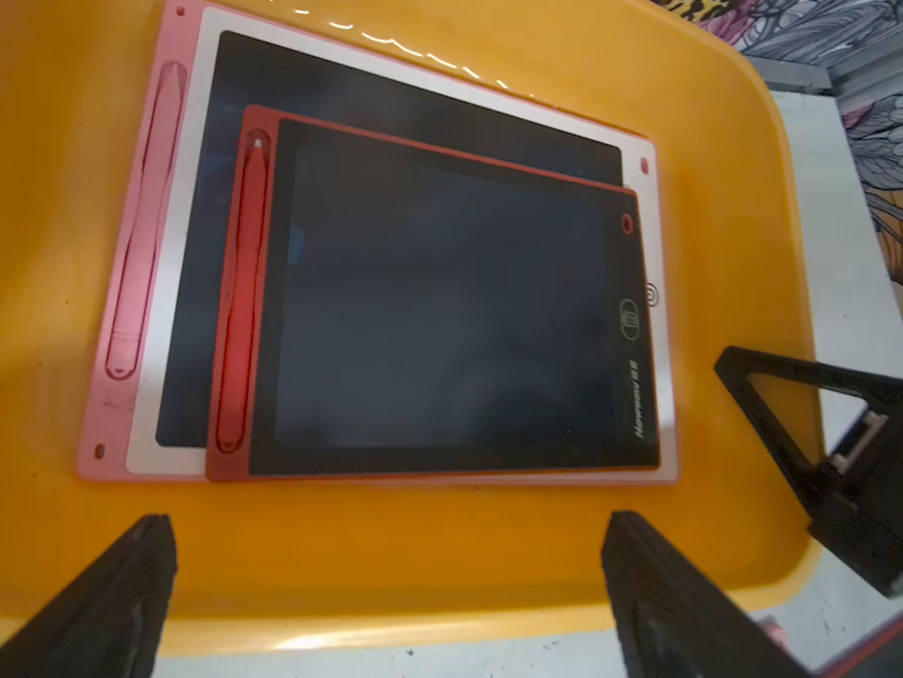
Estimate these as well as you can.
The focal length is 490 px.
In the left-right direction, the tablet at pixel <432, 330> is displaced from the claw by 0.7 inches to the right.
Looking through the camera, the tablet at pixel <432, 330> is about 8.9 inches away.
